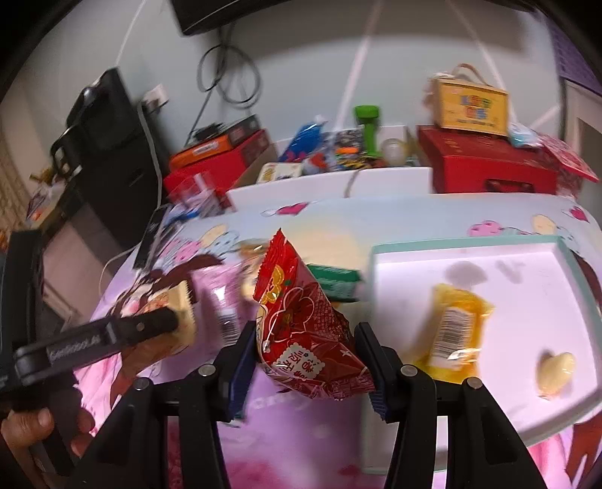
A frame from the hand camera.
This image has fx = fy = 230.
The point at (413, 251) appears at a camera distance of 25 centimetres.
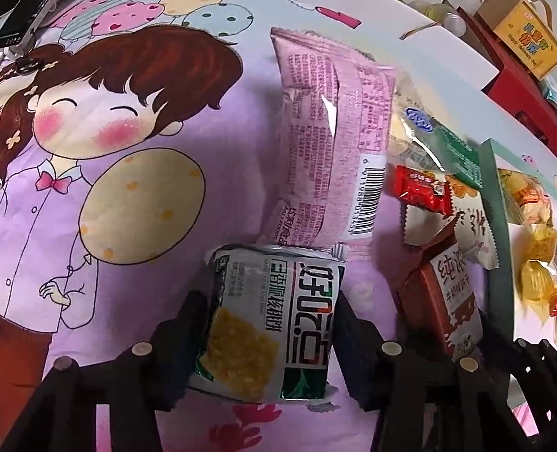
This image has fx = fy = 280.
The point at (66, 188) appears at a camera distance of 11 centimetres.
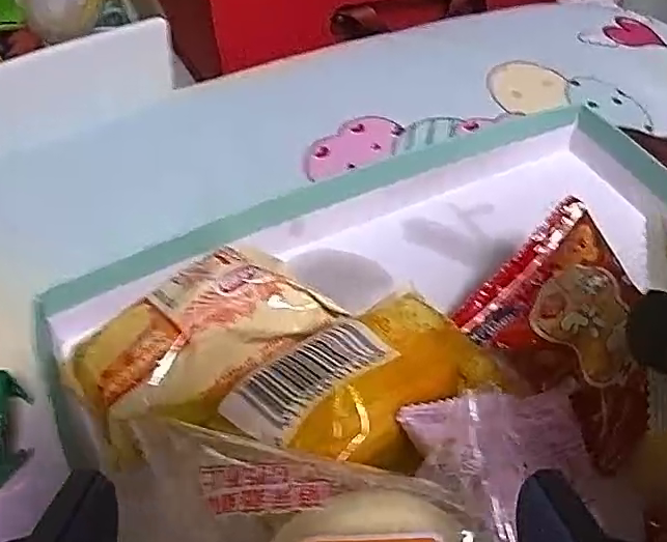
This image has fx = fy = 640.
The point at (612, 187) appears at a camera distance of 32 centimetres.
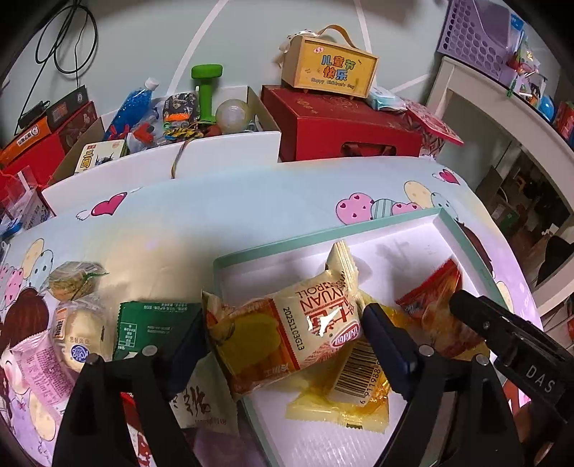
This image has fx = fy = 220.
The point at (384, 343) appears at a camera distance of 8 centimetres.
